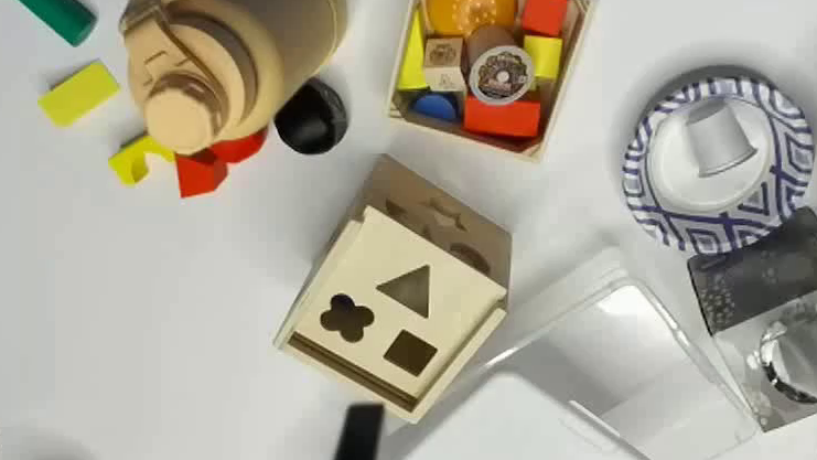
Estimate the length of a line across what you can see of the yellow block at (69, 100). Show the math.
True size ≈ 6.9 cm
Endpoints: (47, 116), (109, 73)
Size in the image = √((109 − 47)² + (116 − 73)²) = 75 px
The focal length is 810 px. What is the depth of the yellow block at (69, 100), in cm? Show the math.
Distance = focal length × true size / size in the image = 810 × 6.9 / 75 = 74.5 cm
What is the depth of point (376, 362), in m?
0.683
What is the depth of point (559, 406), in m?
0.691
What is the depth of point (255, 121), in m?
0.500
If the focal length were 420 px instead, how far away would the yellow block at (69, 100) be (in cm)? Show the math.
Distance = focal length × true size / size in the image = 420 × 6.9 / 75 = 38.6 cm
